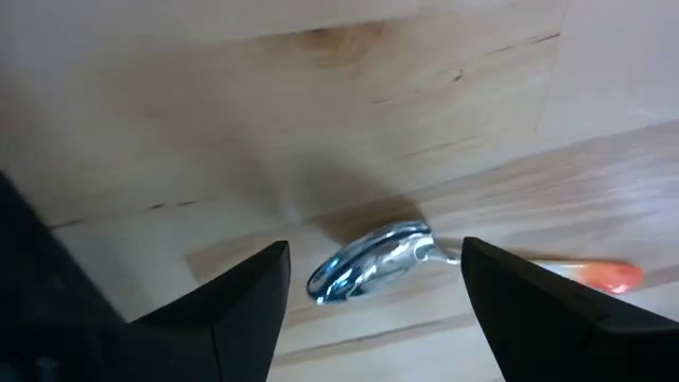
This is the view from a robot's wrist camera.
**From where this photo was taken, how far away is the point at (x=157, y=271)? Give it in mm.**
123 mm.

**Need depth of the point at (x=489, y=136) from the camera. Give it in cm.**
11.7 cm.

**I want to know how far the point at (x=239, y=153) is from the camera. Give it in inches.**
4.0 in.

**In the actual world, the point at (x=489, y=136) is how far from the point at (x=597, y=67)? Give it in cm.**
3.9 cm.

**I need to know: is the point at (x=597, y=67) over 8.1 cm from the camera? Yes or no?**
Yes.

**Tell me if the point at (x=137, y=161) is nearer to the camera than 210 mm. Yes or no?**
Yes.

